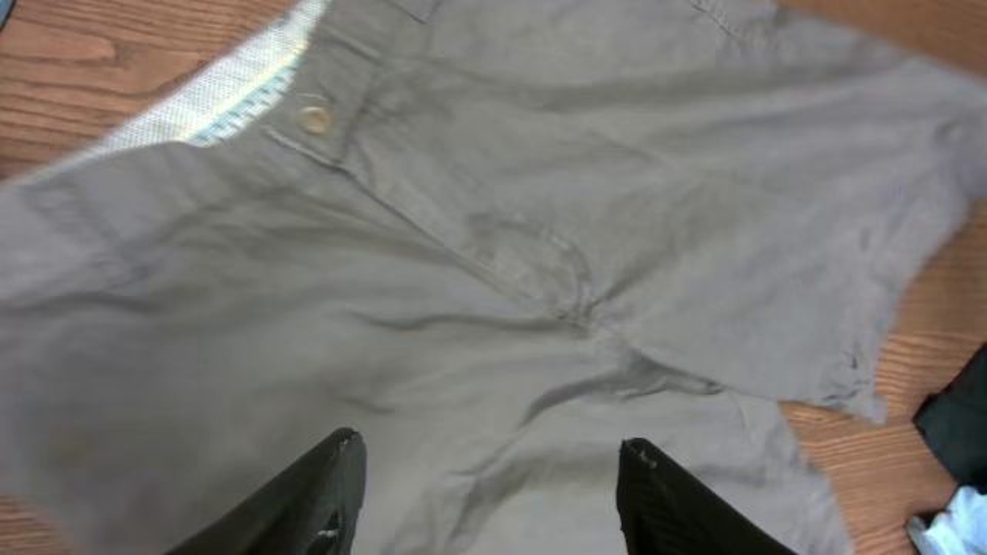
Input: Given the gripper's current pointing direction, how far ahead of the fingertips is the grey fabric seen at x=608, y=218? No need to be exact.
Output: 0.25 metres
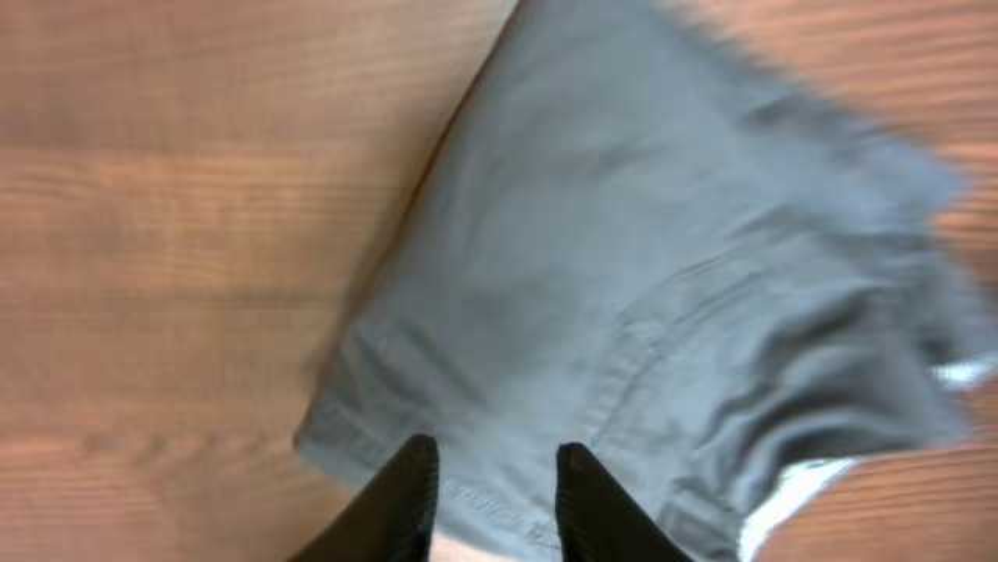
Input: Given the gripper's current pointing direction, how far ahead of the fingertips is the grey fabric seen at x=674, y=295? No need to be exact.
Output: 0.17 metres
